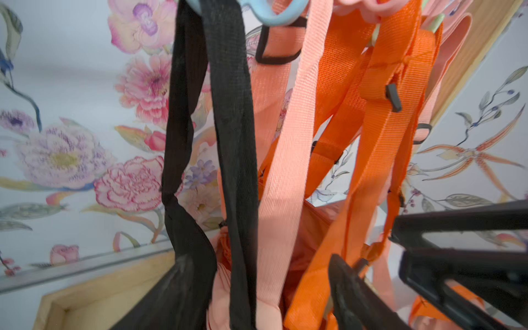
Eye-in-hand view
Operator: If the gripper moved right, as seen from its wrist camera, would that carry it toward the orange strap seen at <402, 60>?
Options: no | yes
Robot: yes
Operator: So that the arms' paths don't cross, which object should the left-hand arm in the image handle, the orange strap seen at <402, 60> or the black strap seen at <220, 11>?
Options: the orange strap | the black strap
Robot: the black strap
